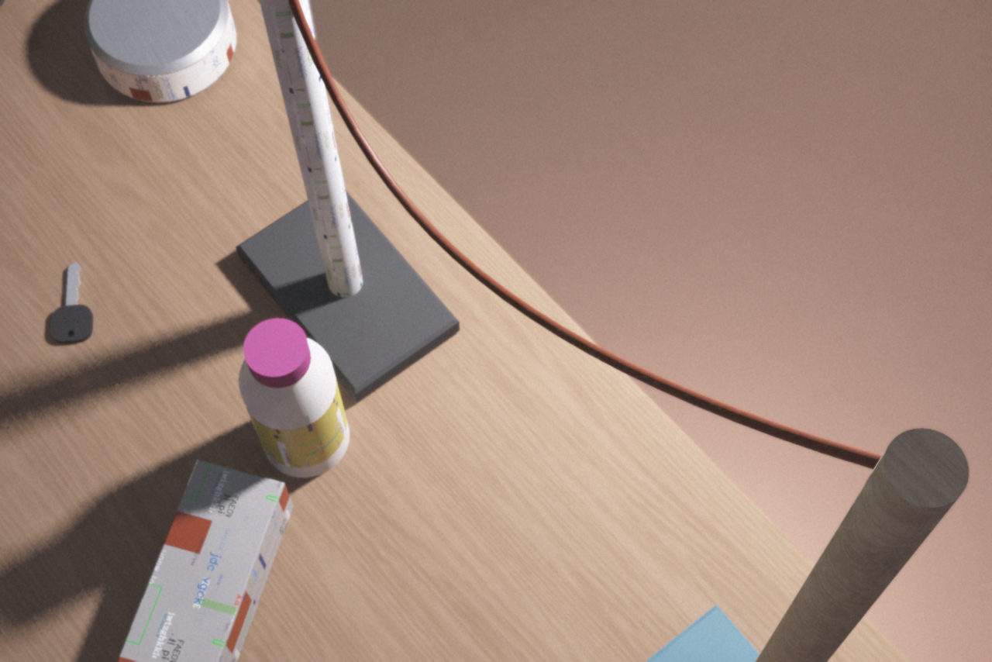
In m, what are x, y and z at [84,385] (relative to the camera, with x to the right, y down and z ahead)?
(-0.223, 0.030, 0.795)

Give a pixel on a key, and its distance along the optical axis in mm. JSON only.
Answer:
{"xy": [72, 314], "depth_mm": 810}

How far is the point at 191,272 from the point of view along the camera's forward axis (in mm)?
825

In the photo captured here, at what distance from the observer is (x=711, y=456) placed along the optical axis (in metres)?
1.439

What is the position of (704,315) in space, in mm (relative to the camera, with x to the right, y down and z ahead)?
(214, -16, 1507)

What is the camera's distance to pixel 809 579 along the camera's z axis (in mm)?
457

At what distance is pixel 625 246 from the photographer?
1.544 meters

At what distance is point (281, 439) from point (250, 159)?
0.683ft

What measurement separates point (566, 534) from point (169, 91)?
35.2 cm

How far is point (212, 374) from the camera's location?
0.797m

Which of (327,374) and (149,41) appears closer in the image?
(327,374)

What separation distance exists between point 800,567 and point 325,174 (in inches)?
12.19

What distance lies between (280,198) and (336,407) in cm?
16.9

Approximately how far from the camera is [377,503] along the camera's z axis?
2.504 feet

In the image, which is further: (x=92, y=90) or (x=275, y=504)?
(x=92, y=90)

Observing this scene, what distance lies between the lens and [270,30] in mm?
594

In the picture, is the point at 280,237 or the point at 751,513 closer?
the point at 751,513

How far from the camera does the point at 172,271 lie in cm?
82.5
